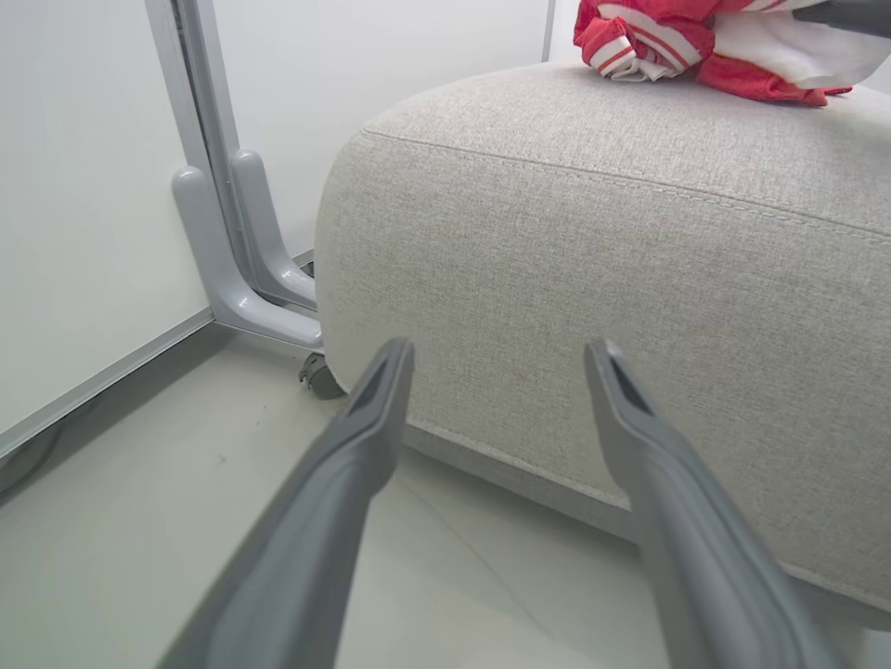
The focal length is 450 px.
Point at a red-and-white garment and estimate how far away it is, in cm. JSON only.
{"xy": [768, 57], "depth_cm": 29.0}
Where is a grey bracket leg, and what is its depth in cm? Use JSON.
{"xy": [243, 312], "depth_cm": 54.3}
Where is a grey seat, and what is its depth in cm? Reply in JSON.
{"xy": [830, 263], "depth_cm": 21.2}
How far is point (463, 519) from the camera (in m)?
0.432
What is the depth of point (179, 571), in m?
0.367
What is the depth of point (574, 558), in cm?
40.9
